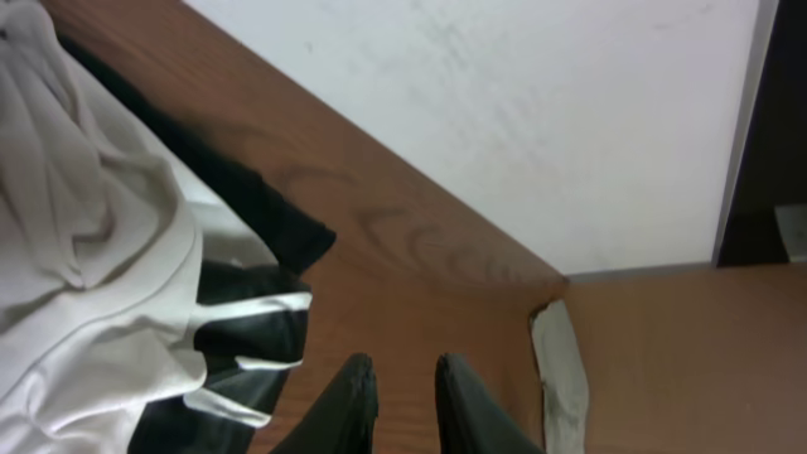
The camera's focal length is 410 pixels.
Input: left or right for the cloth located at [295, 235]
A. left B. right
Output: A. left
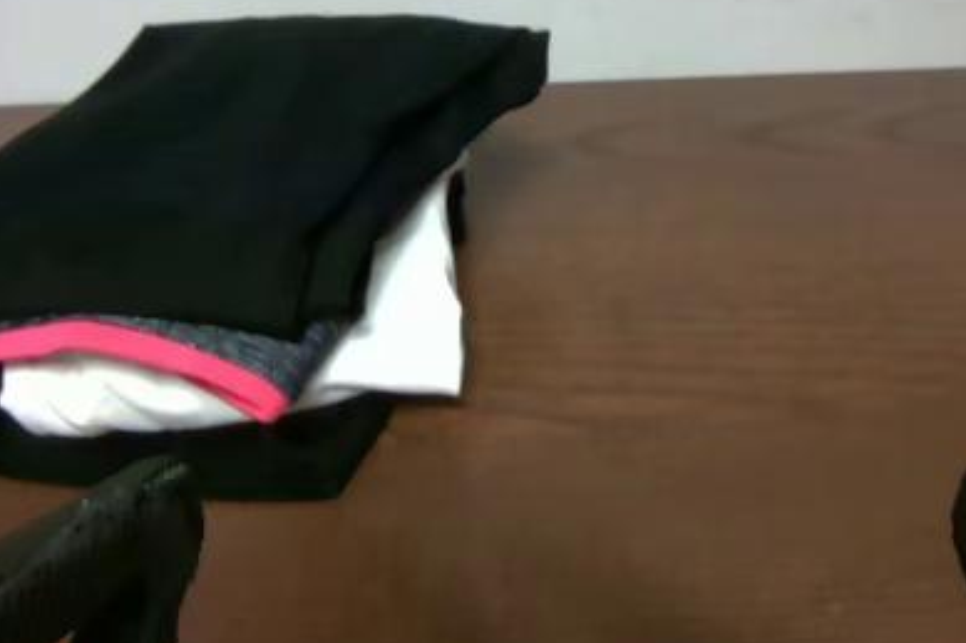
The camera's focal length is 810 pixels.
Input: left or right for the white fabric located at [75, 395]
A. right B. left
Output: B. left
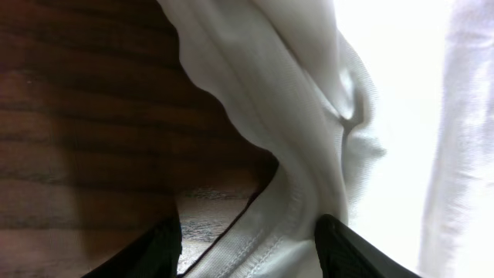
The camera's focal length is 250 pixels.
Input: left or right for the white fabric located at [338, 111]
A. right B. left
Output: A. right
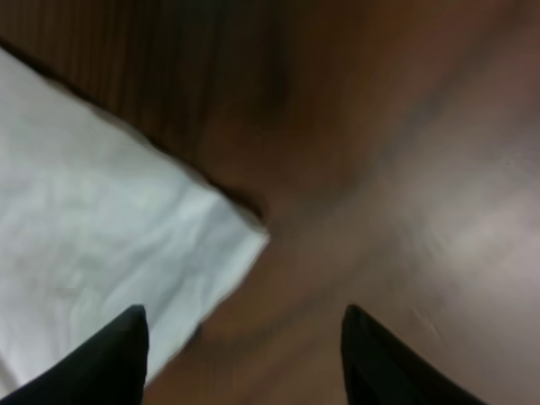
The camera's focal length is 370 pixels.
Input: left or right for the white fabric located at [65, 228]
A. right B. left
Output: B. left
